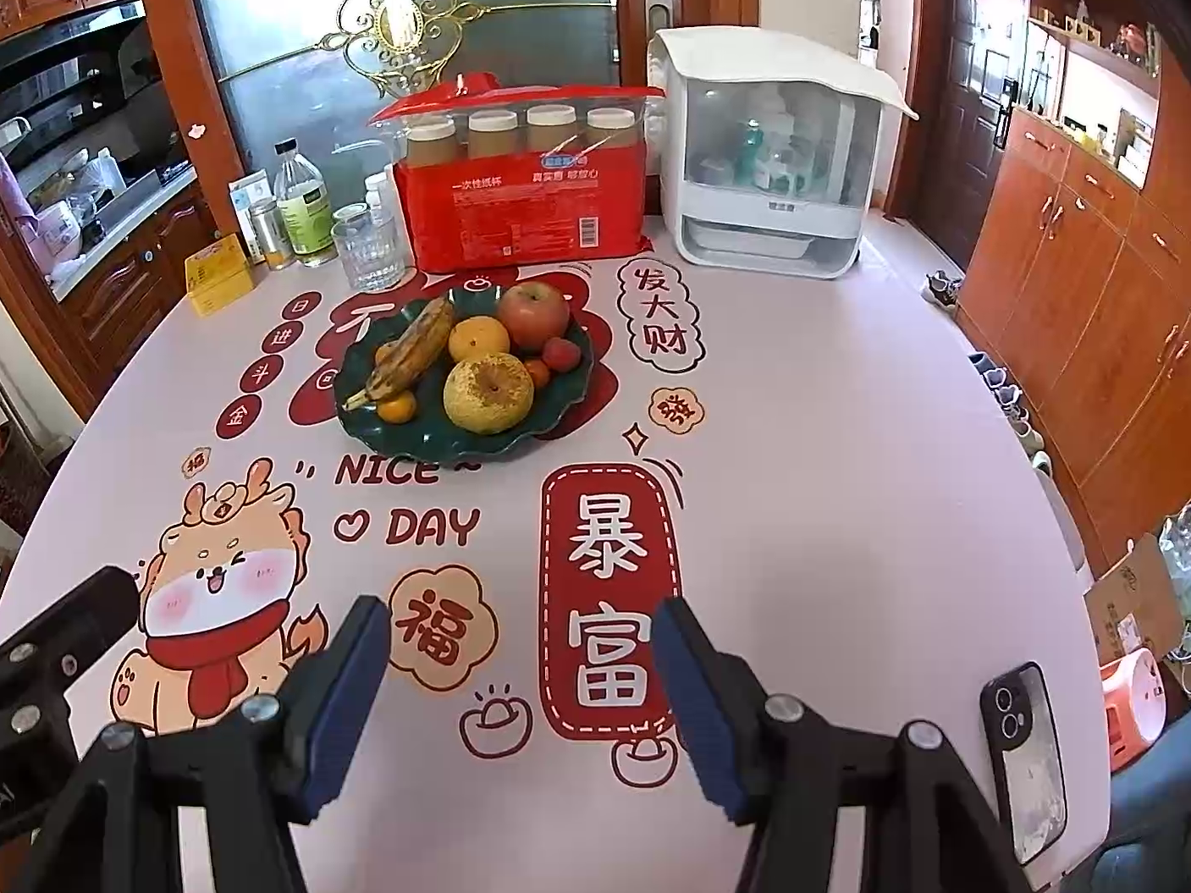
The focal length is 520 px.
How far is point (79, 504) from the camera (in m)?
0.443
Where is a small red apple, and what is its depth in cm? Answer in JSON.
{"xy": [534, 309], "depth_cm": 45.0}
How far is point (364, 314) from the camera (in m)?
0.584
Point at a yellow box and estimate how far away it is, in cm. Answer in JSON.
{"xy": [219, 278], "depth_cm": 63.5}
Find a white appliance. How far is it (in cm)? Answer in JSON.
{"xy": [769, 134], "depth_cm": 44.0}
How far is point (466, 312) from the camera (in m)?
0.530
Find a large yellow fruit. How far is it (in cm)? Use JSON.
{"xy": [487, 394], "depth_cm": 39.6}
